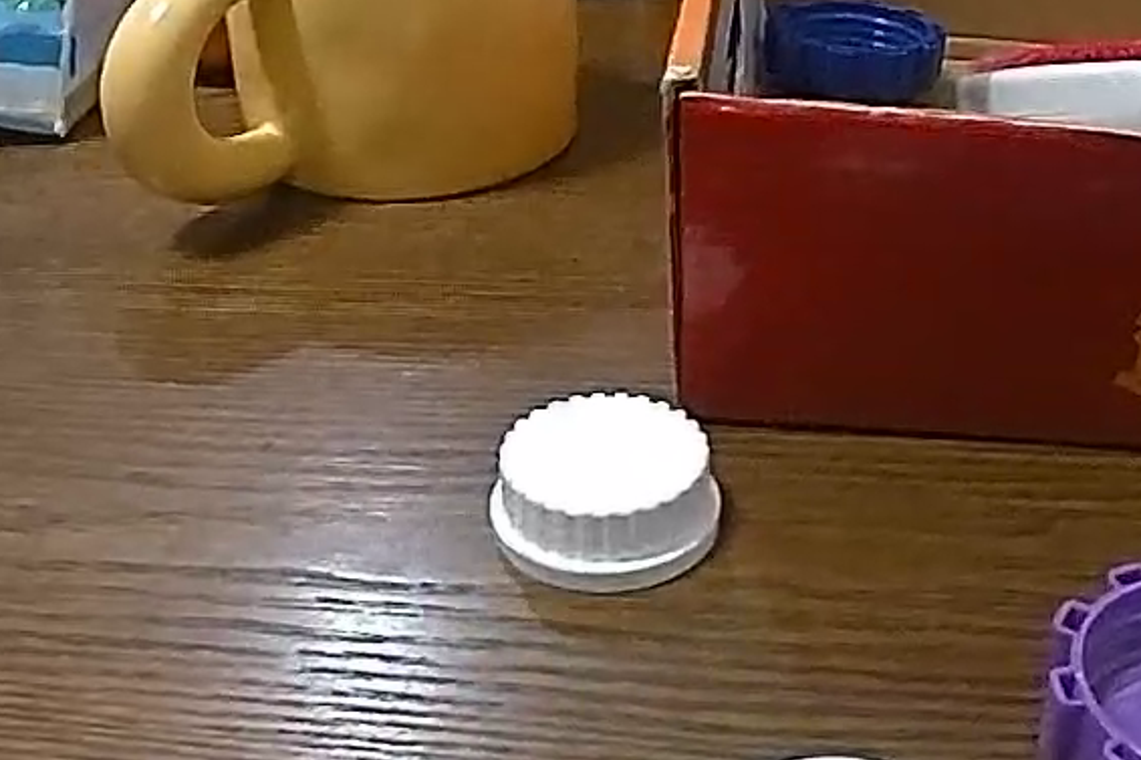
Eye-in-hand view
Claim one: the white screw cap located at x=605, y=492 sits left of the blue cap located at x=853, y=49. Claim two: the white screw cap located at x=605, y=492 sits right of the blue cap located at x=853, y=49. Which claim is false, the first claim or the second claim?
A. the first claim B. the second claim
B
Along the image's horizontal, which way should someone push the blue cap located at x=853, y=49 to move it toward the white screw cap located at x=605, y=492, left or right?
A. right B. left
B
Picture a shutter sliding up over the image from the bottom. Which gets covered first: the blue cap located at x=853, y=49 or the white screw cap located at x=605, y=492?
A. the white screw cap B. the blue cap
A
